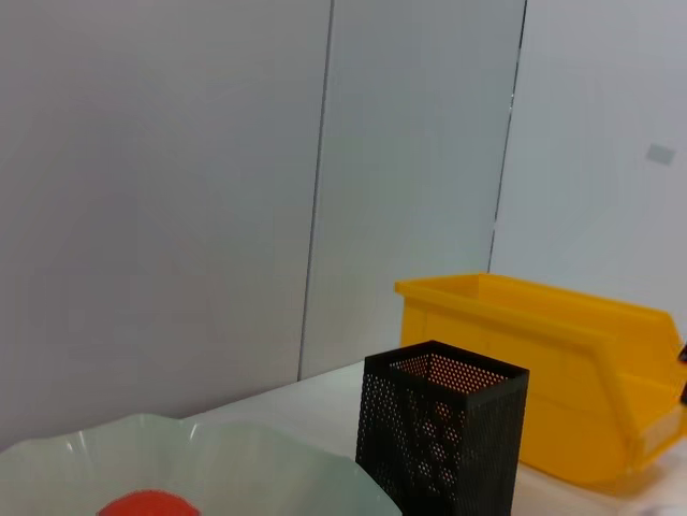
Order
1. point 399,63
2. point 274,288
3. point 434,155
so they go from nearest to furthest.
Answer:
point 274,288, point 399,63, point 434,155

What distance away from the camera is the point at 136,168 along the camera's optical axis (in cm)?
46.8

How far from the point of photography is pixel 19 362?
1.413 feet

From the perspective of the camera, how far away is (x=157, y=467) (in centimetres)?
38.8

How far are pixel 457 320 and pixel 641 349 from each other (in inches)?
6.39

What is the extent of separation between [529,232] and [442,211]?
0.18 m

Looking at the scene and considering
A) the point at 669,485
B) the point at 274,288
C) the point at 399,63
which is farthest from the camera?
the point at 399,63

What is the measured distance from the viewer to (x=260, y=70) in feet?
1.77

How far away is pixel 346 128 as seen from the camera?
640mm

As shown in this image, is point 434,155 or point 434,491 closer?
point 434,491

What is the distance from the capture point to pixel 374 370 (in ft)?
1.26

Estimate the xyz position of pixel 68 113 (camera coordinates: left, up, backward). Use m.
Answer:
(0.172, 0.095, -0.424)

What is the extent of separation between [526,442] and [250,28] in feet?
1.28

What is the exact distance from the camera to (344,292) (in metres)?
0.68

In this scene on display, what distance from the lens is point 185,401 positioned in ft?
1.78

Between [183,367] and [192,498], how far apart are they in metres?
0.17

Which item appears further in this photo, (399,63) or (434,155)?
(434,155)

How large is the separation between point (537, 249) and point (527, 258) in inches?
0.72

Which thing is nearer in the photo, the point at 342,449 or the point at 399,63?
the point at 342,449

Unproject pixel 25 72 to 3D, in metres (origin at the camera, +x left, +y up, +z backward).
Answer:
(0.188, 0.114, -0.399)

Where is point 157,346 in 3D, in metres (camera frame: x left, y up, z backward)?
(0.139, -0.067, -0.510)

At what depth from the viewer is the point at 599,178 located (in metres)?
0.87

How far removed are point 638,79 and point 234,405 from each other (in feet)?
2.10
